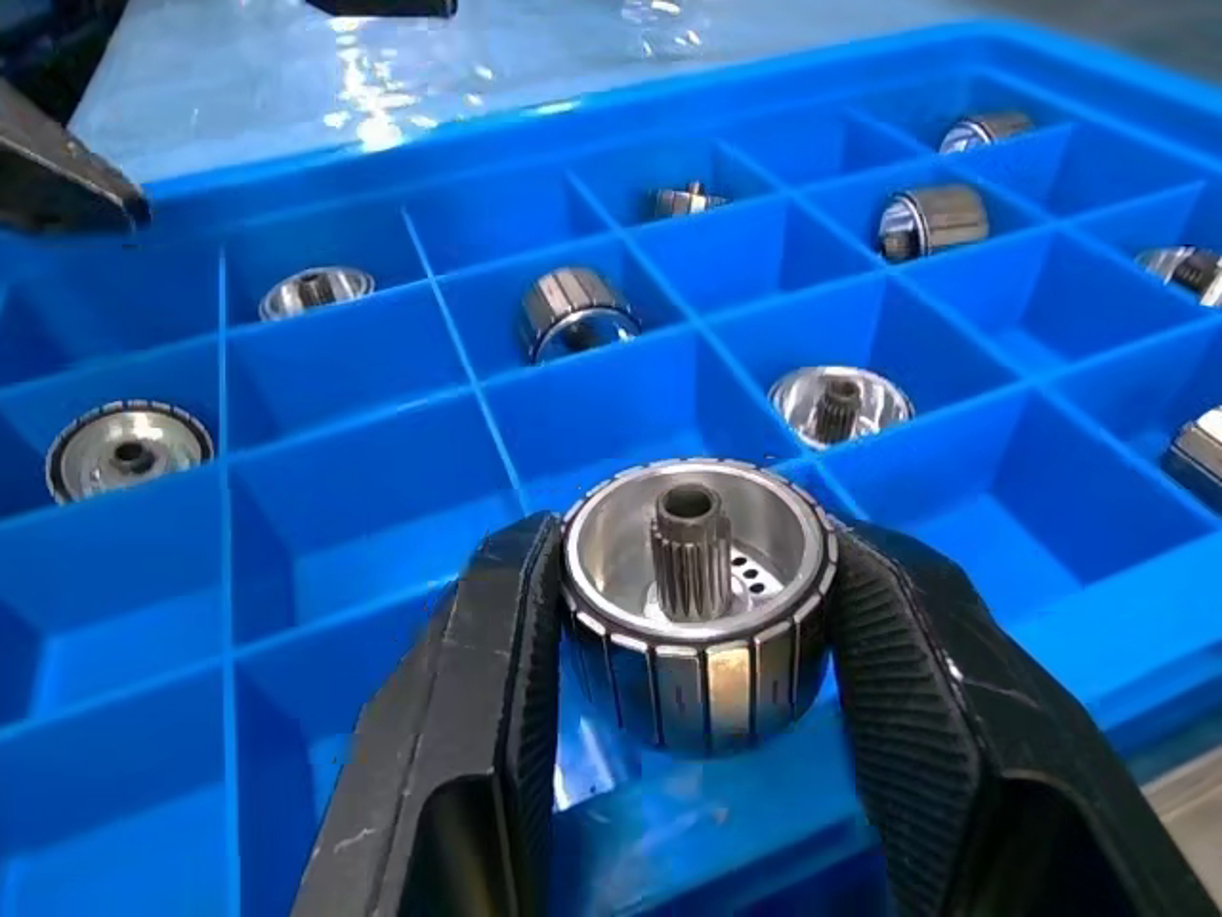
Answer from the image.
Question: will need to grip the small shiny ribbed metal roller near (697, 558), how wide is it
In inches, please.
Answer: 1.1 inches

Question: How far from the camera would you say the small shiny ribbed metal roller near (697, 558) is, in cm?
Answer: 8.4 centimetres

